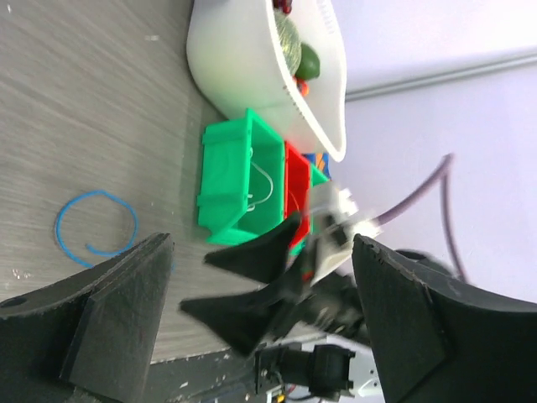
The green plastic bin located at (230, 176) lies to the gripper's left.
Along the tool axis, the green plastic bin located at (230, 176) sits beyond the tool tip by 22.0 cm.
